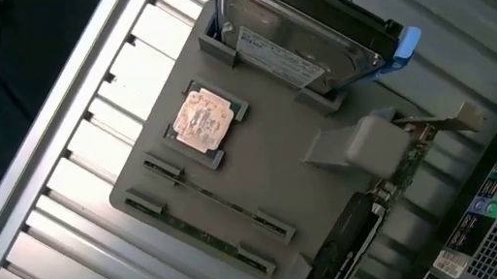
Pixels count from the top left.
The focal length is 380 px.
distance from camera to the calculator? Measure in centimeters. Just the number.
not visible

